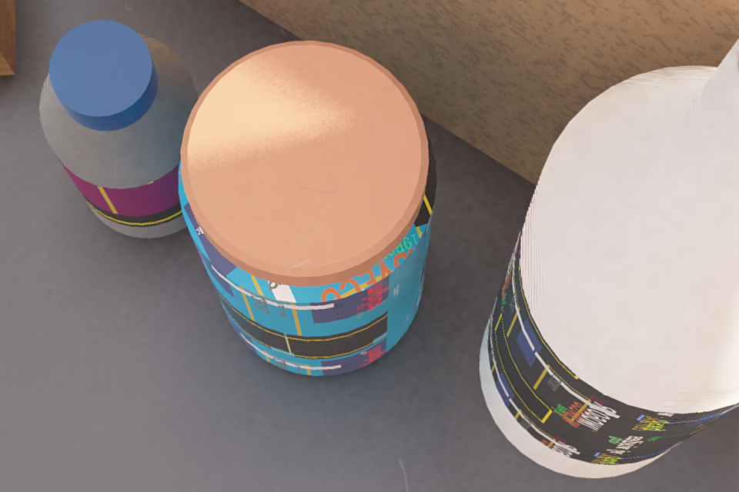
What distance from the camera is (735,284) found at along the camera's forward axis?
304mm

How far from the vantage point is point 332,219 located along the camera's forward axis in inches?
15.41

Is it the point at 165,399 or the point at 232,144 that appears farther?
the point at 165,399

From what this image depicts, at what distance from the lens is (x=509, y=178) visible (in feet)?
1.77

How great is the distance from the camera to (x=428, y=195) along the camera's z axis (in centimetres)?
41.2

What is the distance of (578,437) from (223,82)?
14.3 centimetres

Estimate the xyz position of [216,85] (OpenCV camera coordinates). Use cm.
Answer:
(-4.0, -4.2, 40.1)

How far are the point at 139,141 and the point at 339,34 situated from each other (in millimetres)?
98

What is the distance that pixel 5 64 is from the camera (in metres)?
0.54

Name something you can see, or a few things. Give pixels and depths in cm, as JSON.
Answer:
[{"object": "bottle", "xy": [120, 124], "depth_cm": 44.9}]

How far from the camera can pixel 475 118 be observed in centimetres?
51.8

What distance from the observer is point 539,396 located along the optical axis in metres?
0.42

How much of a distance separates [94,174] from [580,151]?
18.7 centimetres

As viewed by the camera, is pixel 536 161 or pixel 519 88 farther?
pixel 536 161

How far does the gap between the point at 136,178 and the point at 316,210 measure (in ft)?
0.32

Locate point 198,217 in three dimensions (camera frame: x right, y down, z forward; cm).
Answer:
(-4.4, -0.7, 39.3)

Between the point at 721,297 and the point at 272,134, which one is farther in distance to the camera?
the point at 272,134

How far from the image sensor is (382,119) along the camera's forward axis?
0.40 meters
